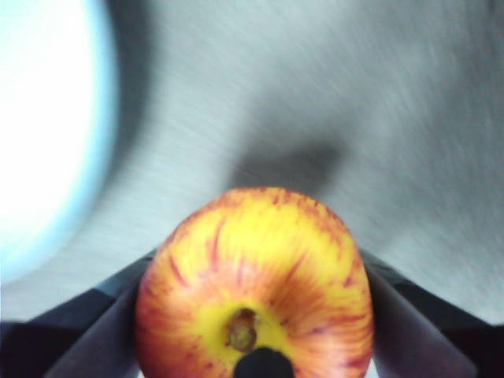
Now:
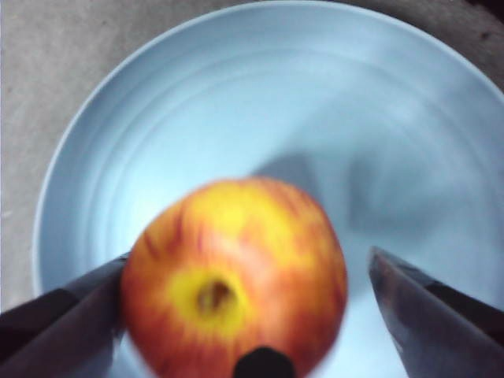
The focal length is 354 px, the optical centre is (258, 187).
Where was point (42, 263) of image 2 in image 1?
out of view
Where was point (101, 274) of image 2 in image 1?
on the gripper
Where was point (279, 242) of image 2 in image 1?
moved
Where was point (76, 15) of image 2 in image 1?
out of view
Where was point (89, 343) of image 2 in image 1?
on the gripper
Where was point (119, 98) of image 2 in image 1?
out of view
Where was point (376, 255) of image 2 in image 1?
on the gripper
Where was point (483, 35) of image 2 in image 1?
out of view
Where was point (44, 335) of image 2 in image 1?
on the gripper
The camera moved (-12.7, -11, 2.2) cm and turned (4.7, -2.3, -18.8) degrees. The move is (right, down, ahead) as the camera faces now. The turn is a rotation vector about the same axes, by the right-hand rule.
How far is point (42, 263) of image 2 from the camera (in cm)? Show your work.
Match in image 1: out of view, so can't triangulate
Estimated depth ~ 14.8 cm
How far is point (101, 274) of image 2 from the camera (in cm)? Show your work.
Match in image 1: it moves with the camera, so can't triangulate
Estimated depth ~ 10.6 cm
